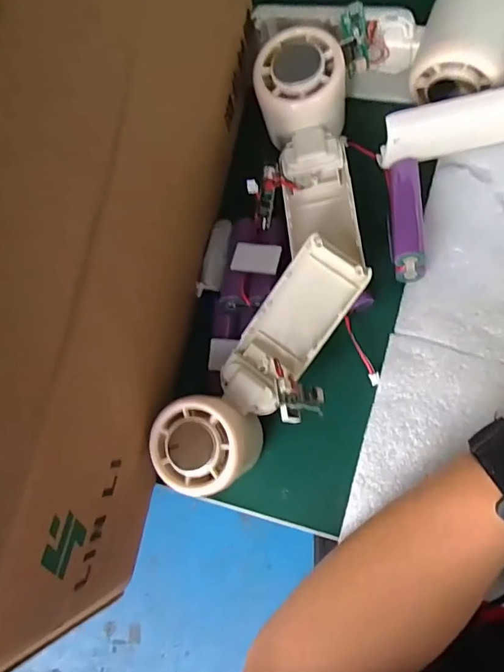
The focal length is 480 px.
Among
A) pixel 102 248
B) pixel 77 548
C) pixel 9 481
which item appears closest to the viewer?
pixel 9 481

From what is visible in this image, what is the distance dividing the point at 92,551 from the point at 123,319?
4.81 inches

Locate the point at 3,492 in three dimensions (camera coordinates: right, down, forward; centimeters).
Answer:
(-8.0, 5.1, 15.4)

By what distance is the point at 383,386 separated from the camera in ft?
0.996

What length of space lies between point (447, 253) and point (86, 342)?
231 millimetres

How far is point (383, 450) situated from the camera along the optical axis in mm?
295

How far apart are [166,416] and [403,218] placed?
18.4 centimetres

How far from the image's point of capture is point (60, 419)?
0.186 meters

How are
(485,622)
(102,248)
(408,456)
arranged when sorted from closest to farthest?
(102,248)
(408,456)
(485,622)

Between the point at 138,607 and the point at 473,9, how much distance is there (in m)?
1.106

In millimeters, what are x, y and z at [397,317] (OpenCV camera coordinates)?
(94, -10, 312)

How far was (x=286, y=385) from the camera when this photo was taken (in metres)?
0.266

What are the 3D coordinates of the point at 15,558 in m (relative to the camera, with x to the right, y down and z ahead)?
(-0.087, 0.083, 0.173)

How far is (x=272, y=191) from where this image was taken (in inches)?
12.80

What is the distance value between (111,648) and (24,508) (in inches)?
41.10

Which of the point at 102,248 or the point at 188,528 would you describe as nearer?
the point at 102,248

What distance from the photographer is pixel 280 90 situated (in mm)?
314

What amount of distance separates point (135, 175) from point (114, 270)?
41 mm

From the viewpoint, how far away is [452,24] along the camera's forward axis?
0.309 m

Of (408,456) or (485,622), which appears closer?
(408,456)

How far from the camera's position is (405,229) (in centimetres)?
29.7

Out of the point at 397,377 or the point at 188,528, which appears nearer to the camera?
the point at 397,377

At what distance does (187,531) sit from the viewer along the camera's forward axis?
1.030 meters
